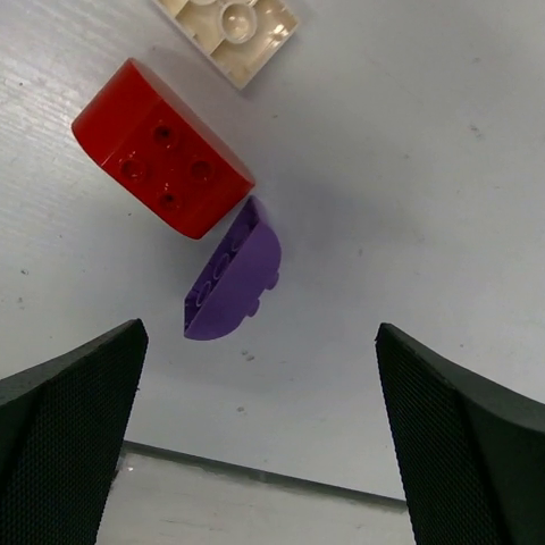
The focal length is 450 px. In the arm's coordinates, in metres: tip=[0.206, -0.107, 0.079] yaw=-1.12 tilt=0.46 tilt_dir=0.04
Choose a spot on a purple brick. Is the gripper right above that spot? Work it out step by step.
Purple brick: at (233, 273)
Where the gripper would land: (244, 275)
Offset right in the image ≈ -0.005 m
Offset up in the image ≈ 0.002 m
Image right, in the arm's axes = (cos(yaw), sin(yaw)) = (cos(-1.12), sin(-1.12)) = (0.436, -0.900)
Image up, in the arm's axes = (-sin(yaw), cos(yaw)) = (0.900, 0.436)
Move = offset right × image right + offset up × image up = -0.005 × (0.436, -0.900) + 0.002 × (0.900, 0.436) = (0.000, 0.005) m
New position = tip + move = (0.206, -0.107) + (0.000, 0.005) = (0.206, -0.102) m
Distance to move = √(0.000² + 0.005²) = 0.005 m
Lined up (within 0.02 m)? 0.005 < 0.02, so yes
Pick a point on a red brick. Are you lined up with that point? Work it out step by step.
Red brick: at (161, 165)
Where the gripper would land: (244, 275)
Offset right in the image ≈ -0.027 m
Offset up in the image ≈ 0.049 m
Image right, in the arm's axes = (cos(yaw), sin(yaw)) = (cos(-1.12), sin(-1.12)) = (0.436, -0.900)
Image up, in the arm's axes = (-sin(yaw), cos(yaw)) = (0.900, 0.436)
Move = offset right × image right + offset up × image up = -0.027 × (0.436, -0.900) + 0.049 × (0.900, 0.436) = (0.032, 0.046) m
New position = tip + move = (0.206, -0.107) + (0.032, 0.046) = (0.238, -0.061) m
Distance to move = √(0.032² + 0.046²) = 0.056 m
Lined up (within 0.02 m)? 0.056 ≥ 0.02, so no
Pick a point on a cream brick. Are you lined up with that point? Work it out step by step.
Cream brick: at (233, 25)
Where the gripper would land: (244, 275)
Offset right in the image ≈ 0.000 m
Offset up in the image ≈ 0.091 m
Image right, in the arm's axes = (cos(yaw), sin(yaw)) = (cos(-1.12), sin(-1.12)) = (0.436, -0.900)
Image up, in the arm's axes = (-sin(yaw), cos(yaw)) = (0.900, 0.436)
Move = offset right × image right + offset up × image up = 0.000 × (0.436, -0.900) + 0.091 × (0.900, 0.436) = (0.082, 0.040) m
New position = tip + move = (0.206, -0.107) + (0.082, 0.040) = (0.288, -0.067) m
Distance to move = √(0.082² + 0.040²) = 0.091 m
Lined up (within 0.02 m)? 0.091 ≥ 0.02, so no
